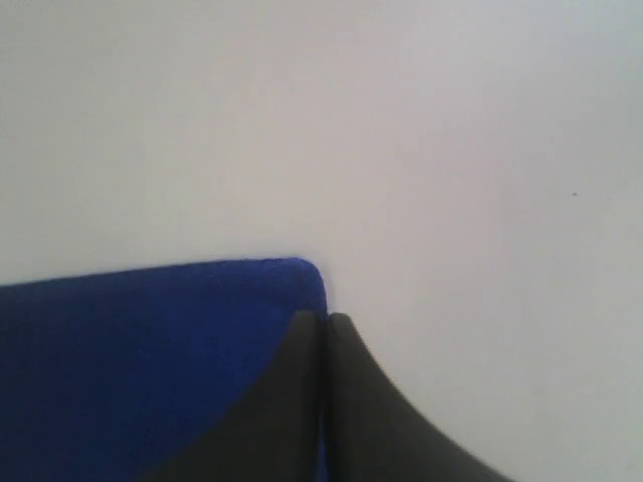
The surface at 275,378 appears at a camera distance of 0.09 meters.
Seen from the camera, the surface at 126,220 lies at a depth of 0.19 meters.
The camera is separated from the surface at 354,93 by 0.21 meters.
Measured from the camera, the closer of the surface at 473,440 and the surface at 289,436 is the surface at 289,436.
